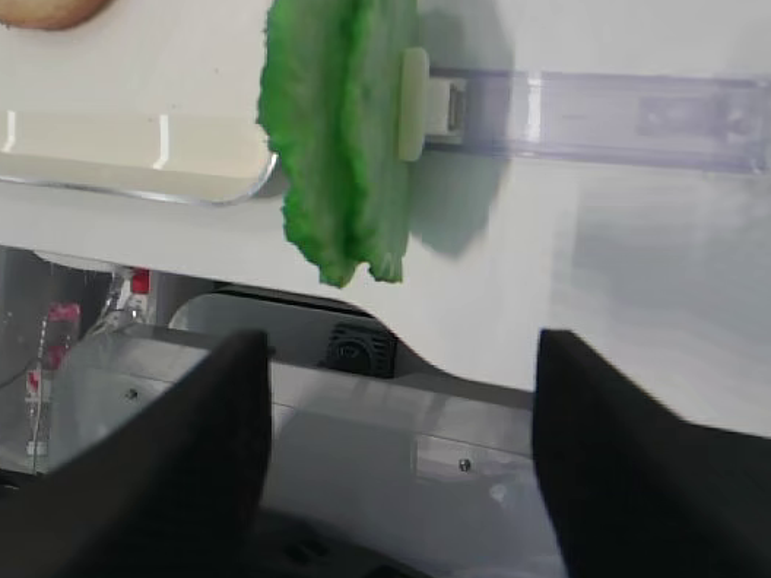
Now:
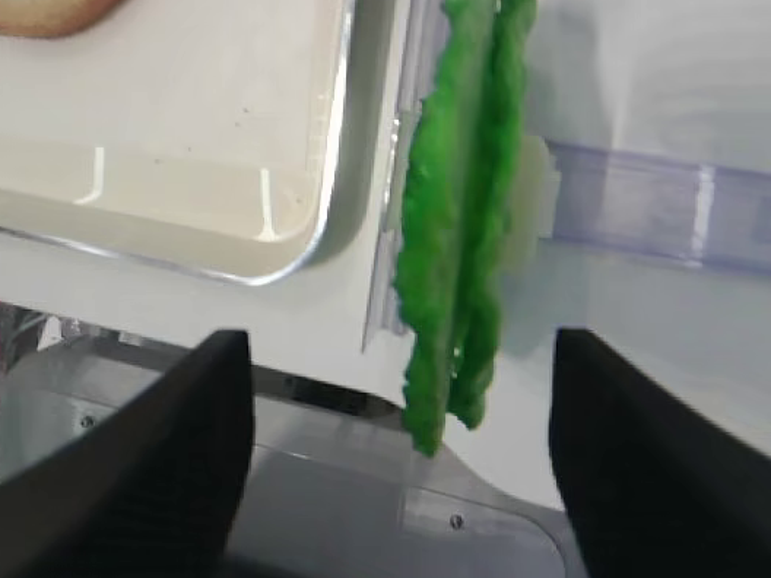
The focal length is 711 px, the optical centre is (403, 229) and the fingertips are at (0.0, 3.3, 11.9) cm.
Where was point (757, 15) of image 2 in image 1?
out of view
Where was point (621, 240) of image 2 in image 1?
[522, 145]
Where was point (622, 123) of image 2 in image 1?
[521, 48]
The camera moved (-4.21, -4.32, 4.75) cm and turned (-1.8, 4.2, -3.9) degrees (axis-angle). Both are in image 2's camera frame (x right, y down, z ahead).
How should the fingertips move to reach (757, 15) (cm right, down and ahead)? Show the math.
Same point in image 1: out of view, so can't triangulate
Depth by eye ≈ 22.4 cm
Right of the camera ≈ 11.0 cm
Down from the camera ≈ -6.7 cm
Offset = (right, down, depth) - fingertips = (11.0, -6.7, 22.4) - (0.0, 3.3, 11.9) = (11.0, -10.0, 10.5) cm
Between the fingers? no
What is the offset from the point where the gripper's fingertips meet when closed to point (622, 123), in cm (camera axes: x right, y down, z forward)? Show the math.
Same point in image 1: (521, 48)
Lens distortion: small
Corrected for the turn = (521, 48) rotated by (1.8, -4.2, 3.9) degrees = (482, 33)
Shift in x = 482 - 622 = -140 px
Pixels from centre = 482 - 403 = 79 px
Depth = (focal length * move right - pixels from centre * move ahead) / shift = (711 * (-4.21) - 79 * 4.75) / (-140) = (-2993.31 - 375.25) / (-140) = -3368.56 / (-140) = 24.1 cm
Right of the camera = (x - centre x) * depth / focal length = (622 - 403) * 24.1 / 711 = 7.4 cm
Down from the camera = (y - centre y) * depth / focal length = (123 - 229) * 24.1 / 711 = -3.6 cm
Offset = (right, down, depth) - fingertips = (7.4, -3.6, 24.1) - (0.0, 3.3, 11.9) = (7.4, -6.9, 12.2) cm
Between the fingers? no
